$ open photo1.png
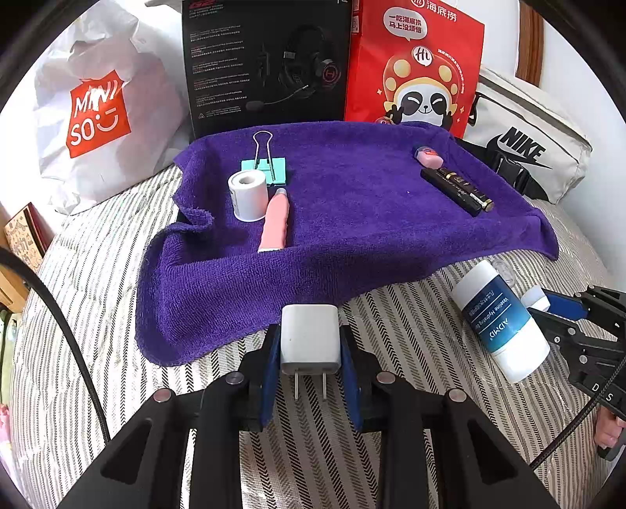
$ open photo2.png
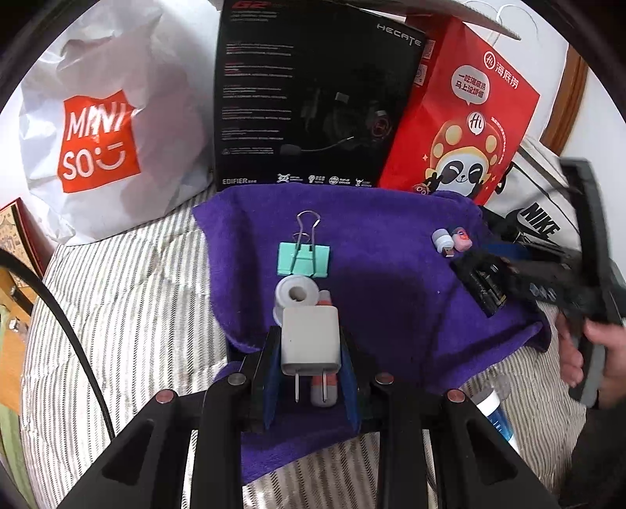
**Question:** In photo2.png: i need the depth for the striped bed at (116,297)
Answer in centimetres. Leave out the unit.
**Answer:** 16.2

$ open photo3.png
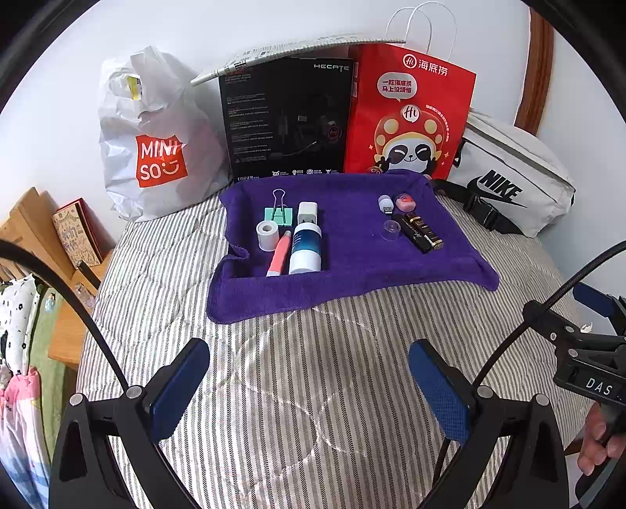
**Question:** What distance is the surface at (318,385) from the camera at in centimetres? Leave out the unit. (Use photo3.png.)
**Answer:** 21.7

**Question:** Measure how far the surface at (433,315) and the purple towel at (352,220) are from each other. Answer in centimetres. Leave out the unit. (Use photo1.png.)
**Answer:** 9.3

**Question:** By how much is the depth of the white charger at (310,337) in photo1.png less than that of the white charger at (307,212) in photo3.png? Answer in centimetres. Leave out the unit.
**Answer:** 22.6

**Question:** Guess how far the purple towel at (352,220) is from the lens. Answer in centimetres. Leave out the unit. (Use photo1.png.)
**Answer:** 18.1

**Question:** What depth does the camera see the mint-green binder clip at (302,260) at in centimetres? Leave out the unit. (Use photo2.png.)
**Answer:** 19.7

